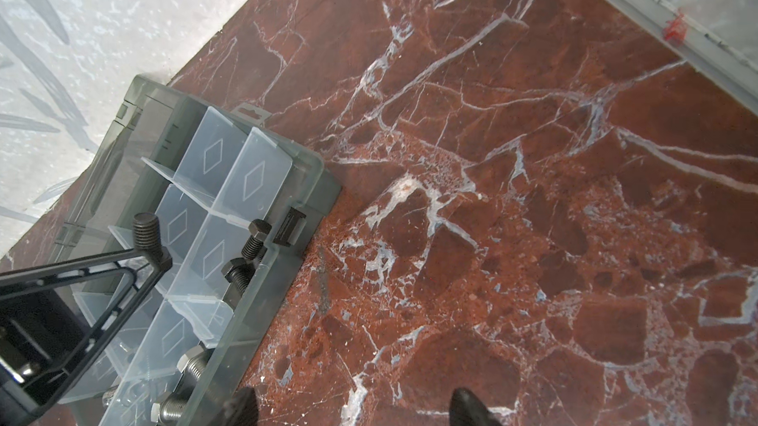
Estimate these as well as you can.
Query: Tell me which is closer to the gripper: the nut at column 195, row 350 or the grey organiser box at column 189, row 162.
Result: nut
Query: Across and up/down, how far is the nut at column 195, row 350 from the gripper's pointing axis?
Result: left by 0.135 m, down by 0.112 m
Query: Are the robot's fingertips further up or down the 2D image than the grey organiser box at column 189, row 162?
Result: down
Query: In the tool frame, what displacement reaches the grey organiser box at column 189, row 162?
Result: left by 0.143 m, up by 0.027 m, forward by 0.201 m
